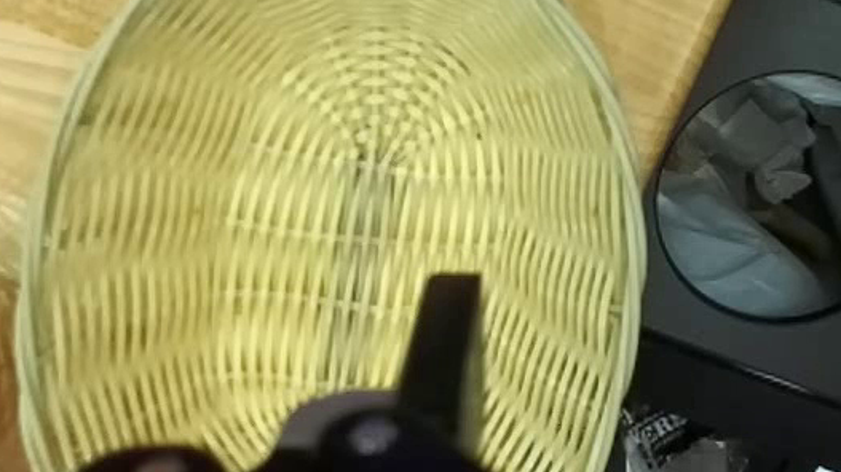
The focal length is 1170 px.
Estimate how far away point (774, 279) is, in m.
0.877
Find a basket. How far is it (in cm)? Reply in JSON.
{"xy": [343, 133], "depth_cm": 35.2}
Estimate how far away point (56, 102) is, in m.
0.355
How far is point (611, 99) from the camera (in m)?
0.308
